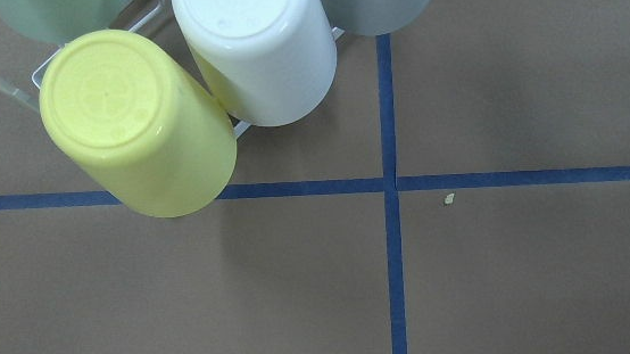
How wide is the yellow cup, for grasping purposes?
Answer: 2 inches
What would a ruler say the yellow cup is, lengthwise?
Answer: 4 inches
From the camera, how far is the yellow cup?
Answer: 8 inches
